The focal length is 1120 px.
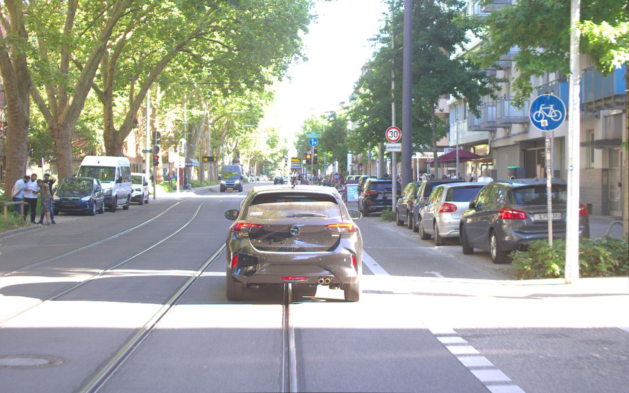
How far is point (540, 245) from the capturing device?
19090 millimetres

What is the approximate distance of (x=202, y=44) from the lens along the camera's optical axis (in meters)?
67.6

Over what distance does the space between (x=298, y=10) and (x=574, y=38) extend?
47.8 meters

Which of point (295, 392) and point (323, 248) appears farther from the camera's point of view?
point (323, 248)

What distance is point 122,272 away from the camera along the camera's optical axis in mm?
18158

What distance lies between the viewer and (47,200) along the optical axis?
38639 millimetres

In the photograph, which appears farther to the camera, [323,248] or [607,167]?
[607,167]

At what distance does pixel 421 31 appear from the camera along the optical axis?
142 ft

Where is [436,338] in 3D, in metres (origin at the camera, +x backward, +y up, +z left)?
(-10.97, -1.41, -1.21)

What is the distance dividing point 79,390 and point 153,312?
15.3 ft

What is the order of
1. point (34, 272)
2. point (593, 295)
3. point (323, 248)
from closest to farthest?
point (323, 248), point (593, 295), point (34, 272)

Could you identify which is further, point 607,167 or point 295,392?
point 607,167

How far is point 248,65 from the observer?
253 ft

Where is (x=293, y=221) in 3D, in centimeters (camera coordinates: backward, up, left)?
(-1325, -34, 22)

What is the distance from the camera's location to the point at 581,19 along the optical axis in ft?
56.1

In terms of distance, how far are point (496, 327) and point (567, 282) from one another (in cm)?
585

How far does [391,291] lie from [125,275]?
4555mm

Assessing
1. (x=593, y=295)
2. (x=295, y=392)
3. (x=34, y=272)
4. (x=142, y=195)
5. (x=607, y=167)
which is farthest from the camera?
(x=142, y=195)

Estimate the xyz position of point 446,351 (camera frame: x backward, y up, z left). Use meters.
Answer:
(-10.06, -1.41, -1.20)

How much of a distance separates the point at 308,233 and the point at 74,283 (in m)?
4.75

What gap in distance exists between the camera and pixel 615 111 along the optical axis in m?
37.9

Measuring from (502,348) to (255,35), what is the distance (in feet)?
184

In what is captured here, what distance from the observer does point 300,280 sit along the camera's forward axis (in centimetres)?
1297
